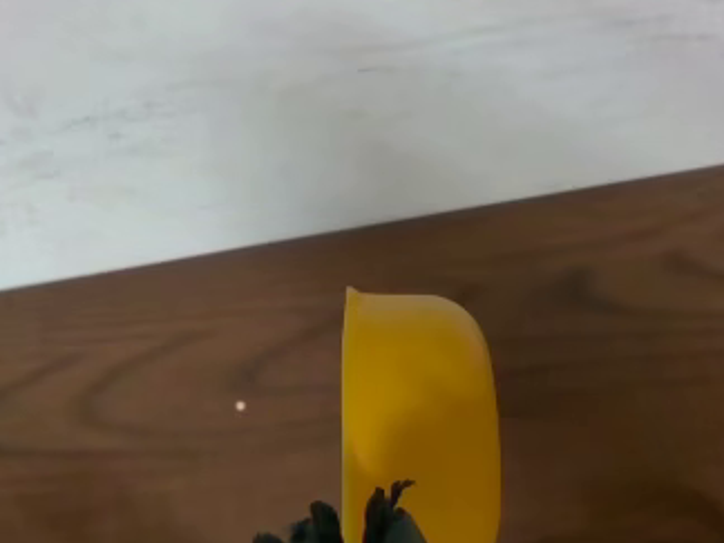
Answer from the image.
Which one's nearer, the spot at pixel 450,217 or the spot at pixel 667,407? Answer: The spot at pixel 667,407
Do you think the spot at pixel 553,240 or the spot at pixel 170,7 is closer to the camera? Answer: The spot at pixel 170,7
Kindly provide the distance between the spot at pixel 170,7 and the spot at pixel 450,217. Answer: Approx. 0.253 metres
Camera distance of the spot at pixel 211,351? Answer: Approx. 0.486 metres
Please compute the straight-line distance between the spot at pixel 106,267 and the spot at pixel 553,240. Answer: Approx. 0.323 metres
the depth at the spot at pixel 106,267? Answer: Approx. 0.522 metres
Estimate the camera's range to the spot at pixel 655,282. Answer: Approx. 0.503 metres
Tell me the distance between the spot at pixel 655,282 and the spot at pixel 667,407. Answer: Approx. 0.093 metres
